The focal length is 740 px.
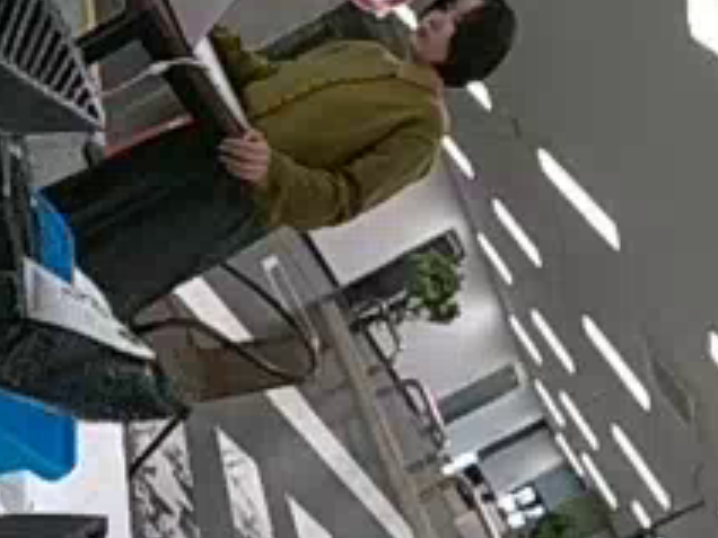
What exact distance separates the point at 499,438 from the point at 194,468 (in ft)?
16.419

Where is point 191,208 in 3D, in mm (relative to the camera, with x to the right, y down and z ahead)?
(-366, -131, 1624)

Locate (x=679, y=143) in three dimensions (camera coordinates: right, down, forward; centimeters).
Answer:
(169.4, -66.1, 391.2)

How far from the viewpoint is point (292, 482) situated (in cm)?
415.9

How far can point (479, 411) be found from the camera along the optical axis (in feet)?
24.437

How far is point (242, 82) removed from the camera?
6.019 feet

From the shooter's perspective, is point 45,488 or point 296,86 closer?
point 45,488

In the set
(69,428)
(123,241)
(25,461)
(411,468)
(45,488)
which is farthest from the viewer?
(411,468)

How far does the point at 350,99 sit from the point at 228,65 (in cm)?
33.6

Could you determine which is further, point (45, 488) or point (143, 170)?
point (143, 170)

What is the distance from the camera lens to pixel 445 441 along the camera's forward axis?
733.2 centimetres

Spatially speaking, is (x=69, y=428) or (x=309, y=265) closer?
(x=69, y=428)

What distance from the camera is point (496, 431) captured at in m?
7.369

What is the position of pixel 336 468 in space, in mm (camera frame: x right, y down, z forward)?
(-165, 1504, 5440)

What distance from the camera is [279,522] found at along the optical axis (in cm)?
355.6

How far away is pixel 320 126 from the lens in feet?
5.602

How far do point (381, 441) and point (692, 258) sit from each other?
376.2 centimetres

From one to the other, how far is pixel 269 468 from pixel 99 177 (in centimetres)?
254.7

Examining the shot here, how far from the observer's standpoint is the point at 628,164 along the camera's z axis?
462.5cm

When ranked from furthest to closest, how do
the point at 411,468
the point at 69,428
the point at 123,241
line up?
the point at 411,468
the point at 123,241
the point at 69,428

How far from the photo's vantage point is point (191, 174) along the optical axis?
162.8cm

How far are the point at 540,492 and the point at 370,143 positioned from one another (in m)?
6.432

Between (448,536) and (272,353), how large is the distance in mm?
5615
